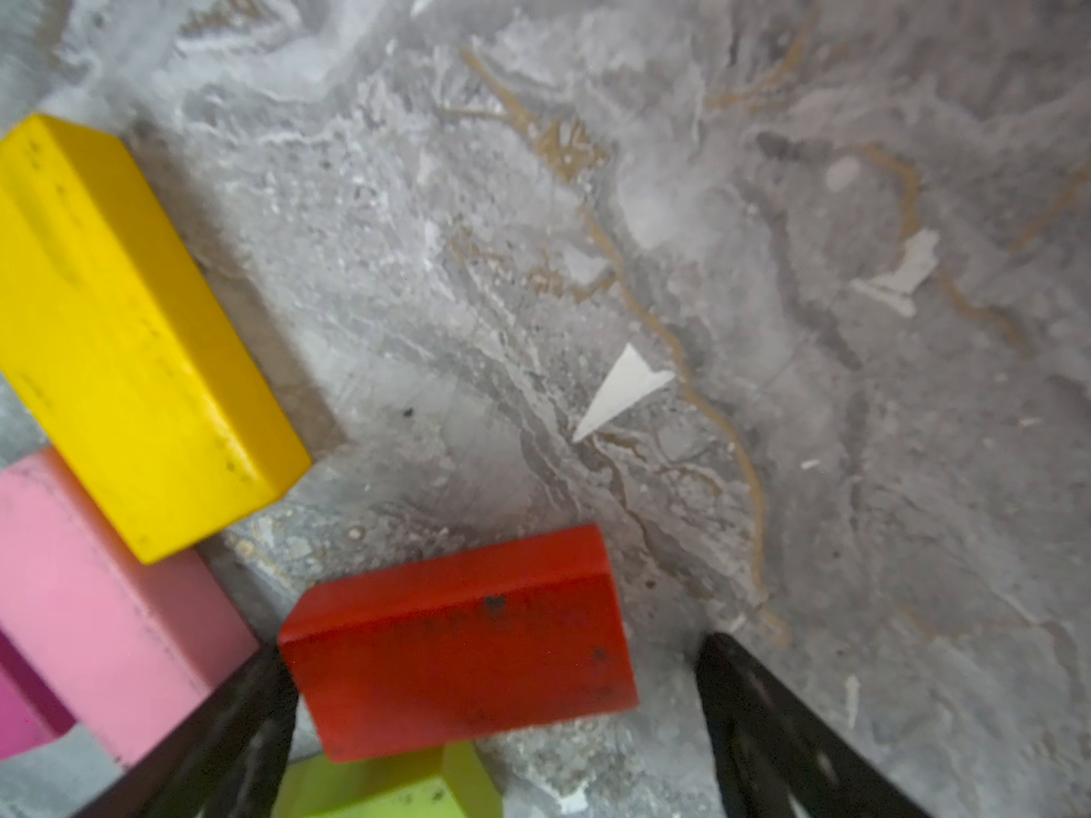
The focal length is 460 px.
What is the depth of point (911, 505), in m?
0.087
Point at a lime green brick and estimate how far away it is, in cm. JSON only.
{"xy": [384, 786], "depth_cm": 9.1}
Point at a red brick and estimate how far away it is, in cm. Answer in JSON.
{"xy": [460, 638], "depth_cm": 7.9}
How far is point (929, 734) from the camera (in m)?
0.101
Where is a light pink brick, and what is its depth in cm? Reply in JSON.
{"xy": [78, 610], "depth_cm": 8.1}
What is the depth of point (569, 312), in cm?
8.0
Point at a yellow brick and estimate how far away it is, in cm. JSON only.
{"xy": [93, 332], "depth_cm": 6.9}
